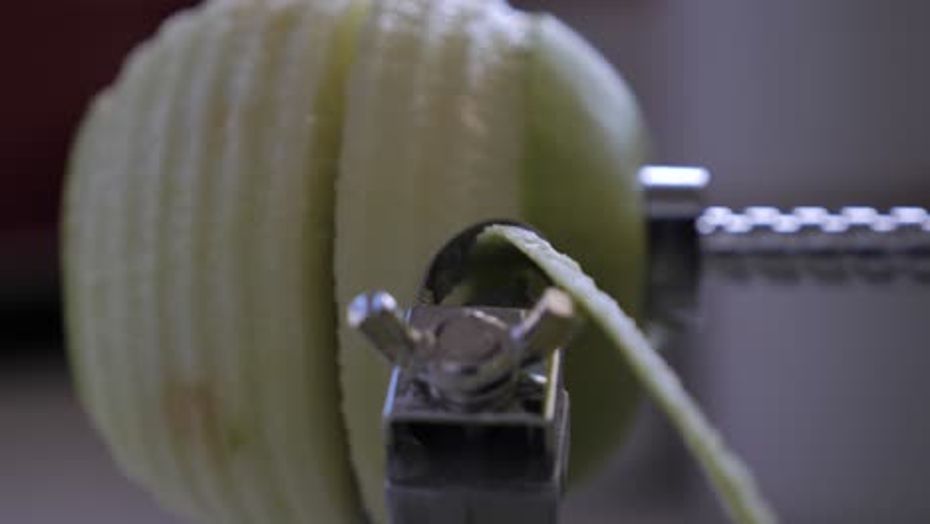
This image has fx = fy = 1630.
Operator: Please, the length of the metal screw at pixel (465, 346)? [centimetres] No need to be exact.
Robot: 2 cm end to end.
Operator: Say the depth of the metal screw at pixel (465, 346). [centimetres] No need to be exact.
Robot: I'd say 17 cm.
